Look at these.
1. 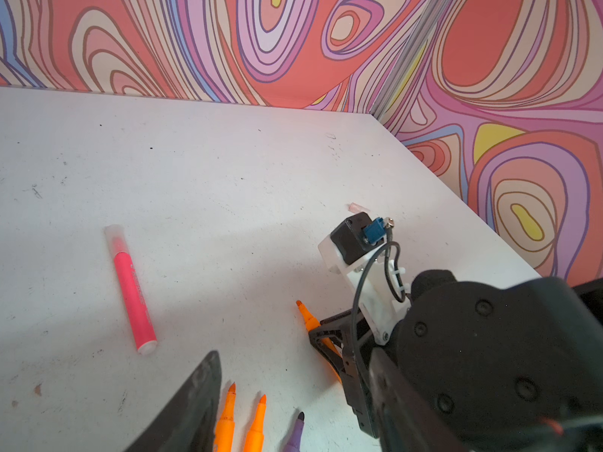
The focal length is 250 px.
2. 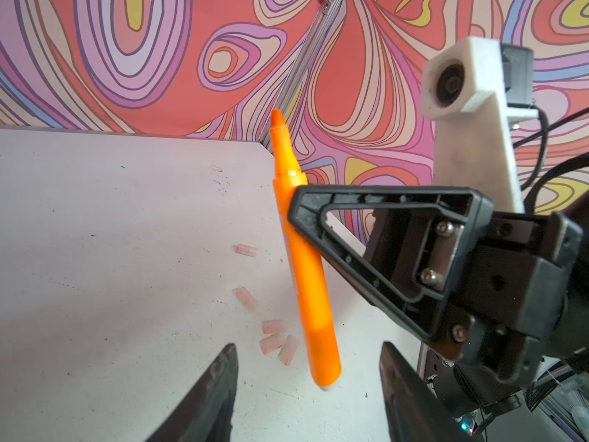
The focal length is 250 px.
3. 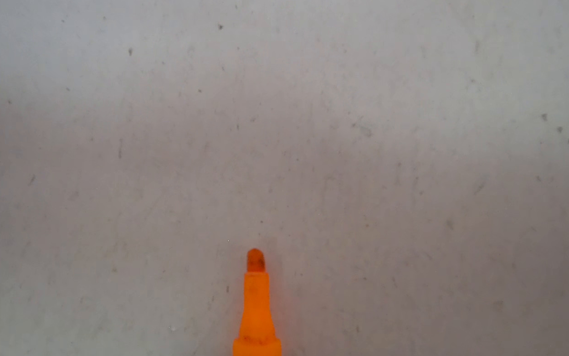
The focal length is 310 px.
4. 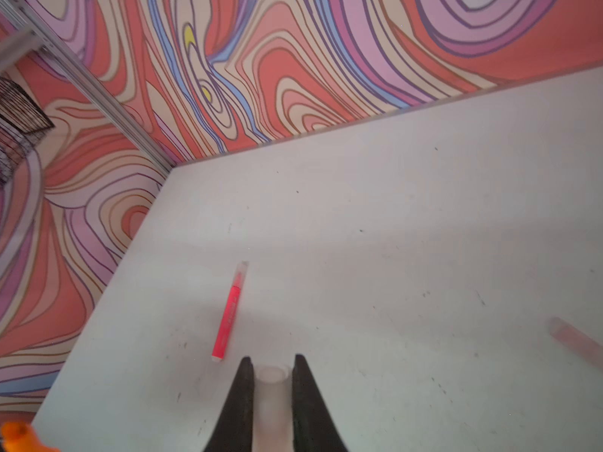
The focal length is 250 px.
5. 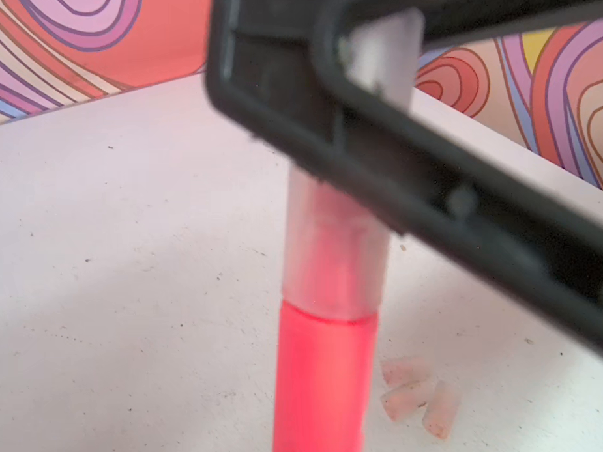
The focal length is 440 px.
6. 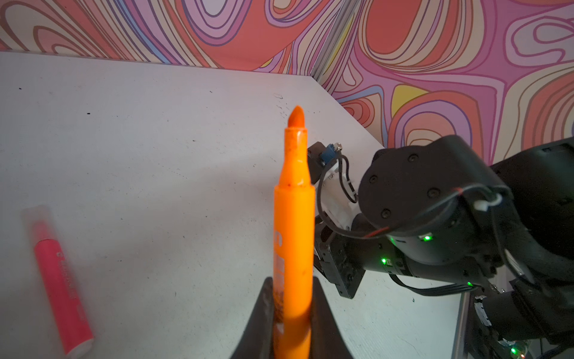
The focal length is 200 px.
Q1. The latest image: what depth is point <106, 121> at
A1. Approx. 29.4 centimetres.

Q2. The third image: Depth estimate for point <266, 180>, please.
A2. Approx. 11.3 centimetres.

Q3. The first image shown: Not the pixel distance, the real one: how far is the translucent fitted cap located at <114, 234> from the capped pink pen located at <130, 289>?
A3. Approx. 7.2 centimetres.

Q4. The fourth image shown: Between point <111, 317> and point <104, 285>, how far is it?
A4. Approx. 15.2 centimetres.

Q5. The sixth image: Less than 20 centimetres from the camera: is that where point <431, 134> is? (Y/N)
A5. N.

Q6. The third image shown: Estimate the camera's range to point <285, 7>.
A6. Approx. 13.3 centimetres.

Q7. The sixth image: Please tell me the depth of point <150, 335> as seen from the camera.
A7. Approx. 17.9 centimetres.

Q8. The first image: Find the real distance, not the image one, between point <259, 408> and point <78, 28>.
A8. Approx. 54.7 centimetres.

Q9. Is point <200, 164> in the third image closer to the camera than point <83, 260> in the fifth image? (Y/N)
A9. Y.

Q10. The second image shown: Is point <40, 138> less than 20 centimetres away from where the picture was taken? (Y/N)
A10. N.

